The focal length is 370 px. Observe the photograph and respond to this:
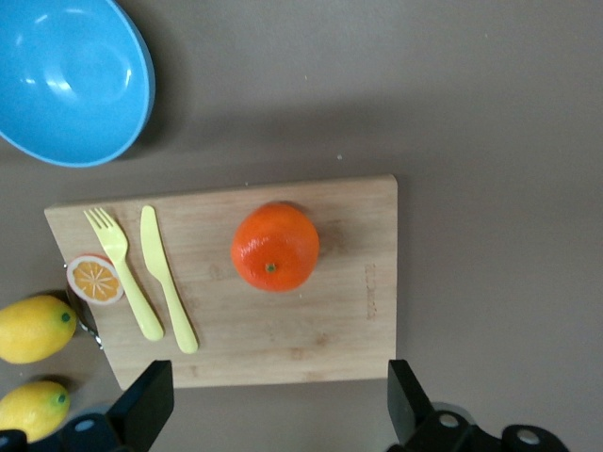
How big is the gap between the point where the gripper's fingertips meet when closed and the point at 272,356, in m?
0.258

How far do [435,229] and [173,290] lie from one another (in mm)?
268

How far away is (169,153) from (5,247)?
0.209 meters

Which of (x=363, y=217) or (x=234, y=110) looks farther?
(x=363, y=217)

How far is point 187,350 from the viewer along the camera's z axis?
0.401 m

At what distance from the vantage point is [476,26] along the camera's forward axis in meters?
0.282

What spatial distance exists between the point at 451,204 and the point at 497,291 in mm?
116

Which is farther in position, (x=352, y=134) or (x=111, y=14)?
(x=352, y=134)

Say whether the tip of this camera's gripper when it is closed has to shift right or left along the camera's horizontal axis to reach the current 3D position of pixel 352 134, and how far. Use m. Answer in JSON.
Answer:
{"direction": "right", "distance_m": 0.053}

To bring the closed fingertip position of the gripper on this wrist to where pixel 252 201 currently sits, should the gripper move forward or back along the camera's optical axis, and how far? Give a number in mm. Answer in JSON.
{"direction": "forward", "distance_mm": 171}

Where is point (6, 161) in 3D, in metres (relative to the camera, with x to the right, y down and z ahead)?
(-0.276, -0.063, 0.335)

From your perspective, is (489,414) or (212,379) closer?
(212,379)

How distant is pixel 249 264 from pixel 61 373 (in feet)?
1.078

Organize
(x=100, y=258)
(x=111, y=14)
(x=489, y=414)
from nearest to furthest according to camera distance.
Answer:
(x=111, y=14) → (x=100, y=258) → (x=489, y=414)

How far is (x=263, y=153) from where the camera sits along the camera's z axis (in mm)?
328

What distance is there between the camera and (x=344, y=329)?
390 mm

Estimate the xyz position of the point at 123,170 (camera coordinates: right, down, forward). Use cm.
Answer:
(-16.7, -5.5, 33.6)

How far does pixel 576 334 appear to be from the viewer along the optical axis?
40.2 cm

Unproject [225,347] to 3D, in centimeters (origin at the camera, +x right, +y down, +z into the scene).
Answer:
(-8.8, 13.0, 40.5)

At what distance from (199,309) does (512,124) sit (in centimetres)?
34.5

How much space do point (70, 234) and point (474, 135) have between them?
386 mm

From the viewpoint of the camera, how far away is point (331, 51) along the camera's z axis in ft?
0.956

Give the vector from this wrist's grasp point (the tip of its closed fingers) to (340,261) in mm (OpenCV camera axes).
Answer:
(46, -32, 193)

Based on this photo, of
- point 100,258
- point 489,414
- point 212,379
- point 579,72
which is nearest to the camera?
point 579,72

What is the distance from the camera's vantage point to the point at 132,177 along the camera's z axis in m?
0.339

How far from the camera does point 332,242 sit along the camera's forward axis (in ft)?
1.145

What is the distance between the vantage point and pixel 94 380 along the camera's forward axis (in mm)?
449
